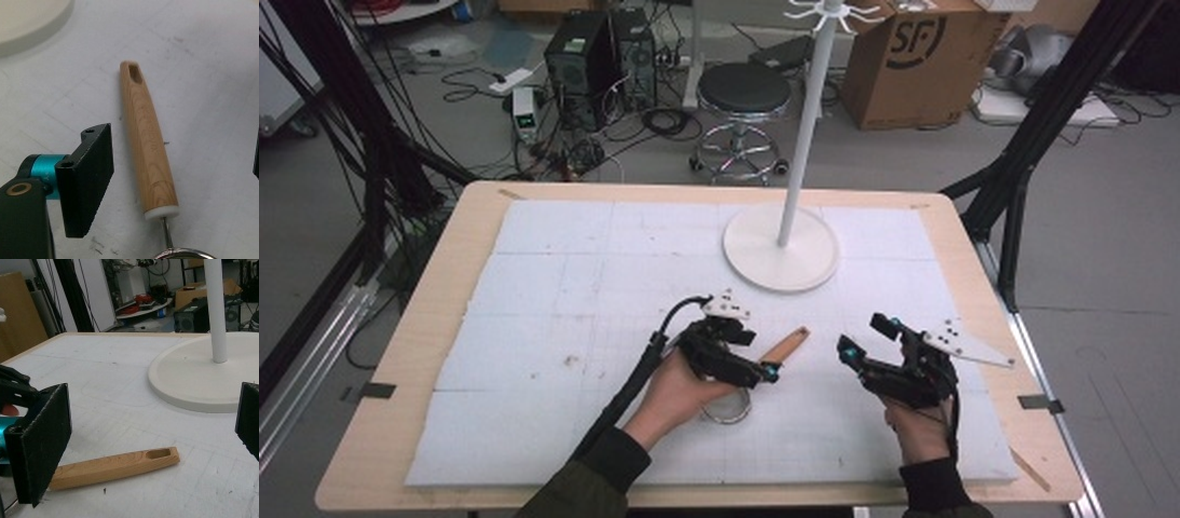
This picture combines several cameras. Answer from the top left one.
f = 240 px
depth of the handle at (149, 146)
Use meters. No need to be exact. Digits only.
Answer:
0.14
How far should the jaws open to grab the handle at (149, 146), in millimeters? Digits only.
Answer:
20
